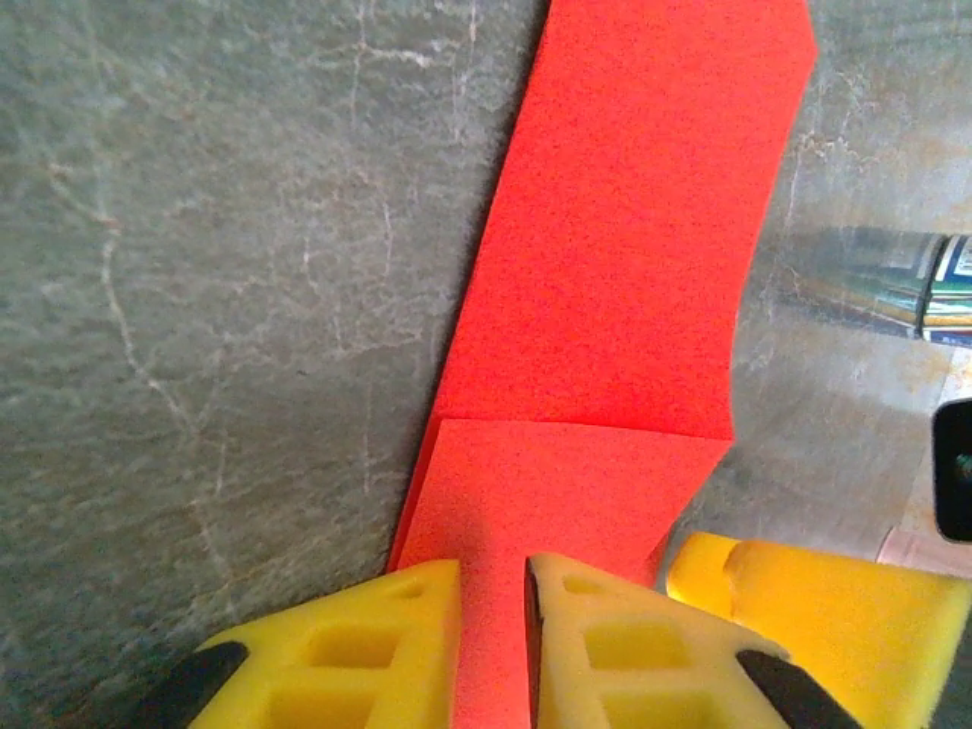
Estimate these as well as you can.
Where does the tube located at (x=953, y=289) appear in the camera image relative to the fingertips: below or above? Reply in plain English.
In the camera image, the tube located at (x=953, y=289) is above the fingertips.

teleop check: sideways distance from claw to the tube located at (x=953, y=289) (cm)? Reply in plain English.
The left-right offset of the tube located at (x=953, y=289) with respect to the end effector is 26.9 cm right.

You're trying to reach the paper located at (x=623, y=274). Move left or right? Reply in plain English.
The side of the gripper that the paper located at (x=623, y=274) is on is the right.

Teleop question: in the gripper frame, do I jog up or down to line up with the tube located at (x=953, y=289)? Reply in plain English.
To aim directly at the tube located at (x=953, y=289), the end effector must shift, in its own frame, down.

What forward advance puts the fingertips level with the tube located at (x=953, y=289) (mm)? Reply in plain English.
Along the gripper's pointing direction, the tube located at (x=953, y=289) lies ahead of the fingertips by 262 mm.

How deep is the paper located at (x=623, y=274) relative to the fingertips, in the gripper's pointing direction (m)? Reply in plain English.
The forward distance from the fingertips along the approach axis to the paper located at (x=623, y=274) is 0.038 m.

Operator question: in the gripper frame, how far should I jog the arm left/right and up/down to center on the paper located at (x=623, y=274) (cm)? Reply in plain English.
To line the gripper up with the paper located at (x=623, y=274) in its own frame, it should move 2.5 cm right and 3.9 cm up.

